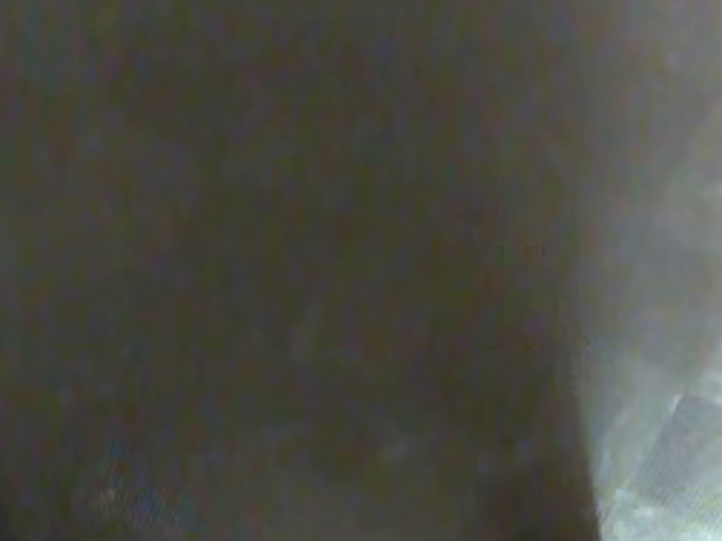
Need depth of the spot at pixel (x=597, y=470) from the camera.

Roughly 9.2 centimeters.

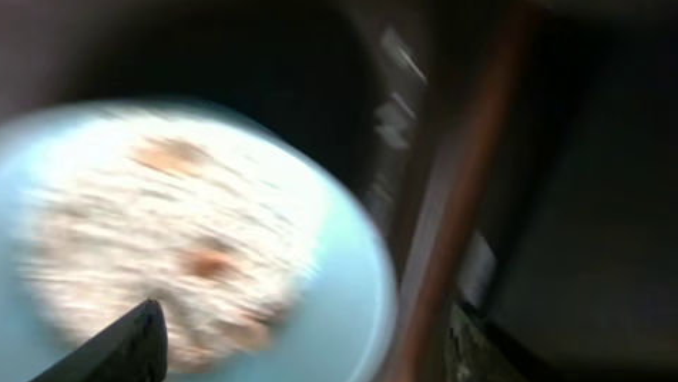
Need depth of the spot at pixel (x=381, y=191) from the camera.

Roughly 16.8 centimeters.

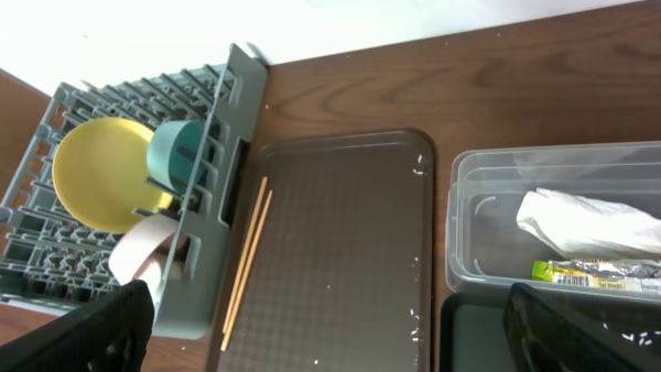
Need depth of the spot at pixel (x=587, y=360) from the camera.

Roughly 6.7 centimeters.

